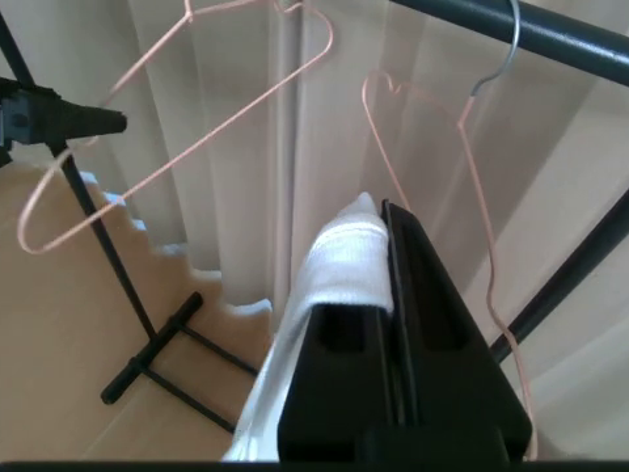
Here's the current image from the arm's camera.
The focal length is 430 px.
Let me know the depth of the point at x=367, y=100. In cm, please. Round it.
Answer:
64
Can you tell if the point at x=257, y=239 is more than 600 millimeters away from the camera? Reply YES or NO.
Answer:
YES.
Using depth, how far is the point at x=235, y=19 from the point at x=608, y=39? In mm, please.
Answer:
511
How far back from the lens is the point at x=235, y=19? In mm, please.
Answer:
605
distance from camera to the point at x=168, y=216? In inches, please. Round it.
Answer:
53
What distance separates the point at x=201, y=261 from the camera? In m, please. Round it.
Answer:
1.41
